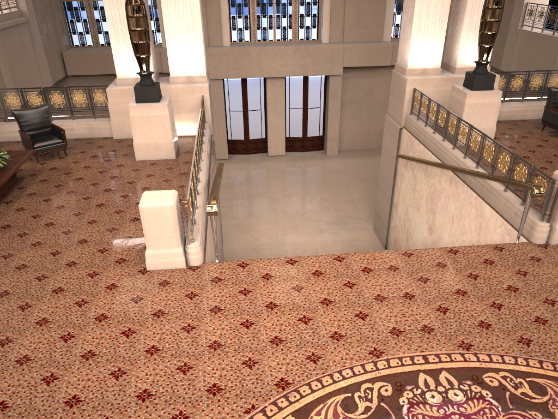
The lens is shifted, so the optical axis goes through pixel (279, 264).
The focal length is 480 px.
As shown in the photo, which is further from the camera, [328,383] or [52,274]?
[52,274]

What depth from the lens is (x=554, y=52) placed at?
12667mm

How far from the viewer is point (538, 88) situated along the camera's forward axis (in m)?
13.9

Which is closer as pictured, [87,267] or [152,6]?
[87,267]

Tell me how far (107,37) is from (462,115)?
12.0 metres

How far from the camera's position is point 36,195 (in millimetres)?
7337

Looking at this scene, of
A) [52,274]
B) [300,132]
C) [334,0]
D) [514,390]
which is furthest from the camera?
[300,132]

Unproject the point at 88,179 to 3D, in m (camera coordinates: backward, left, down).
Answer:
(-7.84, 3.12, -1.39)

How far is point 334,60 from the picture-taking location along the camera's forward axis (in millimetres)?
15570

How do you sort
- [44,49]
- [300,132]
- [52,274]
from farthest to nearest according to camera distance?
[300,132], [44,49], [52,274]

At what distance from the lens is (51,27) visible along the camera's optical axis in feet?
46.5

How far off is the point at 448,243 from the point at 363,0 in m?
10.4

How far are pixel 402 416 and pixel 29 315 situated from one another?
12.1ft

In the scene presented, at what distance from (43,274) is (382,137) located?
14.7 meters

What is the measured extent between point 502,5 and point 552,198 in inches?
164

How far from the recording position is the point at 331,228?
12617mm

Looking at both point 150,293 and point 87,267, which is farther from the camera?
point 87,267

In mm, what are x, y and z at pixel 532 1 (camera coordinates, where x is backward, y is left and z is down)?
(-13757, -7268, -7520)

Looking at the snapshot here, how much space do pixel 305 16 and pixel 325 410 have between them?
595 inches

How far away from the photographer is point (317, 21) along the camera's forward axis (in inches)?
623

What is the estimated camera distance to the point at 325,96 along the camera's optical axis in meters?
16.7

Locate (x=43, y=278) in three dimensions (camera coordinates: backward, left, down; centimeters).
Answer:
(-540, 264, 16)

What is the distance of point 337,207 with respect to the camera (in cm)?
1372
